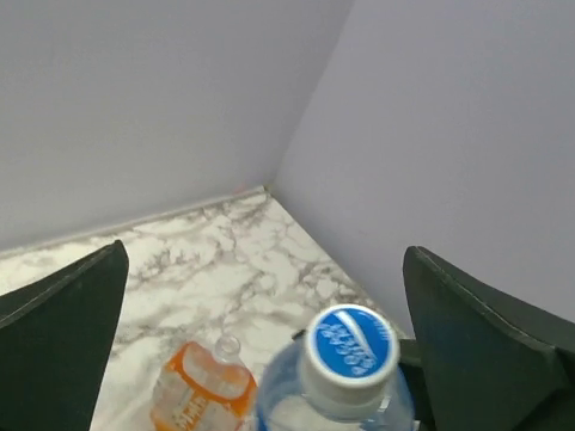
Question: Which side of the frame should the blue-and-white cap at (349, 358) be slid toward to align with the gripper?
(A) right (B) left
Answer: B

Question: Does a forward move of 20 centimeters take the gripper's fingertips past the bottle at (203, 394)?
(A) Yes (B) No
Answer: A

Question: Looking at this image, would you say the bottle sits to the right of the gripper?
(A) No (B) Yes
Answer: A

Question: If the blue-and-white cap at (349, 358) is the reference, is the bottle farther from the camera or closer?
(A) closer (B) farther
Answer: B

